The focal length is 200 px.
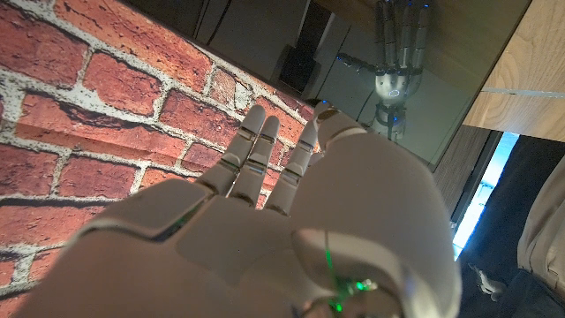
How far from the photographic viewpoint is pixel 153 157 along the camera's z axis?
13.67 inches

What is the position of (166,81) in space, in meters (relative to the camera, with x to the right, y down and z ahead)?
(-0.194, -0.126, 0.318)

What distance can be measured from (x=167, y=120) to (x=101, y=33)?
0.125m

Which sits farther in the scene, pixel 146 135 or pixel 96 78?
pixel 146 135

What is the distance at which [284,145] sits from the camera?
537 mm

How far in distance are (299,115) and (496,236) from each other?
156.3cm

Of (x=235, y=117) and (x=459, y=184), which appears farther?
(x=459, y=184)

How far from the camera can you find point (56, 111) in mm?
250

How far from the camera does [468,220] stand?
4.711 feet

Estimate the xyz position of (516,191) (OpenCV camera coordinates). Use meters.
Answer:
(1.445, 0.147, 1.234)

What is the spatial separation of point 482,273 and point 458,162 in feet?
2.380

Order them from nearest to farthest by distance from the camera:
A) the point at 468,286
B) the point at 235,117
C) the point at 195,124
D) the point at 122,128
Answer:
the point at 122,128
the point at 195,124
the point at 235,117
the point at 468,286

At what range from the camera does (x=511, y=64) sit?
31.2 centimetres

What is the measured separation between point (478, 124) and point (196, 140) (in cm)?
71.5

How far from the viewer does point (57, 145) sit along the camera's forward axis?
10.27 inches

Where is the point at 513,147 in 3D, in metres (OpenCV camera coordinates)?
(1.543, -0.113, 1.333)

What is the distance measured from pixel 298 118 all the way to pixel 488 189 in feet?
5.522

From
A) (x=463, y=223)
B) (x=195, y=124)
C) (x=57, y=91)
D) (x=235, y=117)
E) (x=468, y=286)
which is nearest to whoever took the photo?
(x=57, y=91)

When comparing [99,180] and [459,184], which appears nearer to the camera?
[99,180]

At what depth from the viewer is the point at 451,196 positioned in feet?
4.852

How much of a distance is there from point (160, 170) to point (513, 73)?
63.2 cm

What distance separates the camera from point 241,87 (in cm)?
40.2

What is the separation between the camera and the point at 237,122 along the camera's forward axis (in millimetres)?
418
